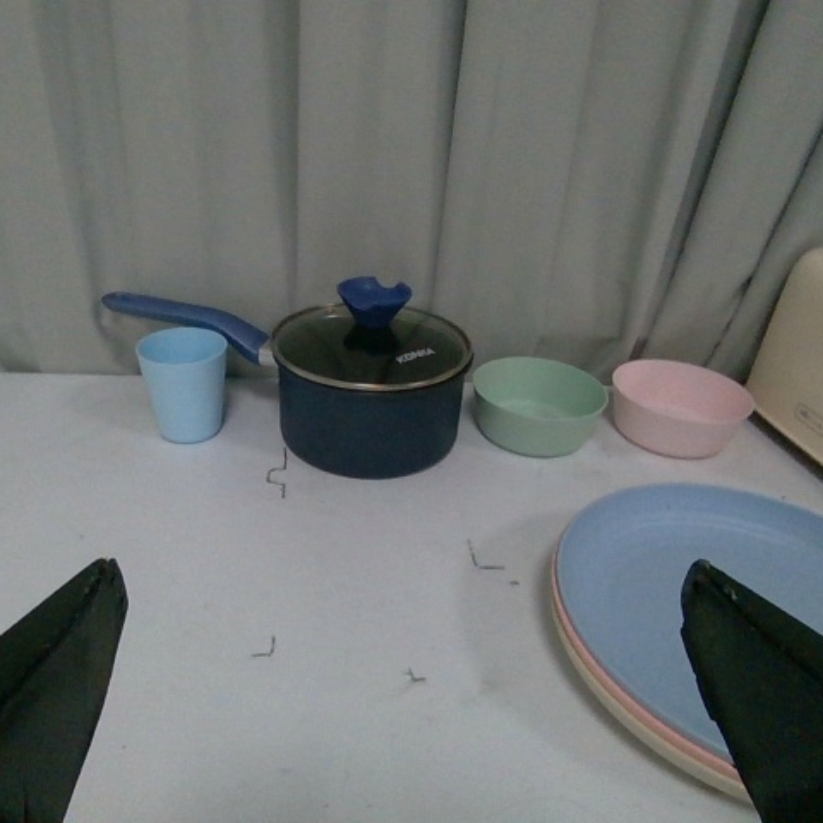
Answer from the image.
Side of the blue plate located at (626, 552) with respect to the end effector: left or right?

right

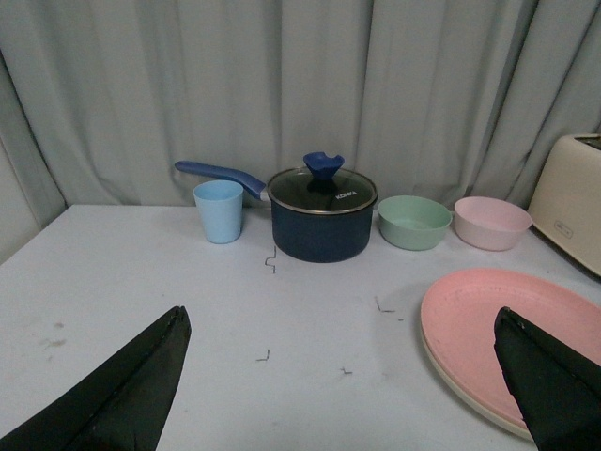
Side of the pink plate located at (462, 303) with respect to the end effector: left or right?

right

